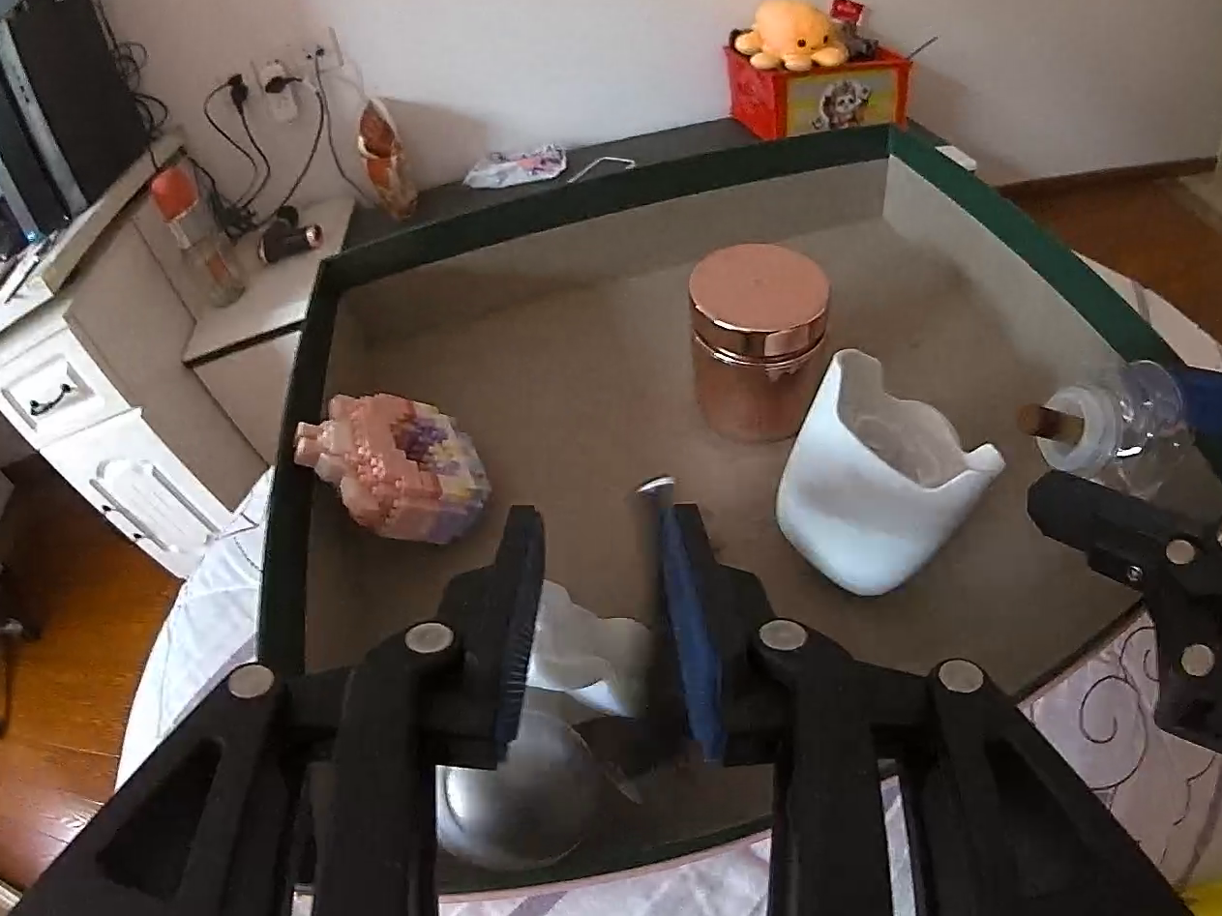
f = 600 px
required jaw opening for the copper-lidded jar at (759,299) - 4.1 cm
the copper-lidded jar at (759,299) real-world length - 6.5 cm
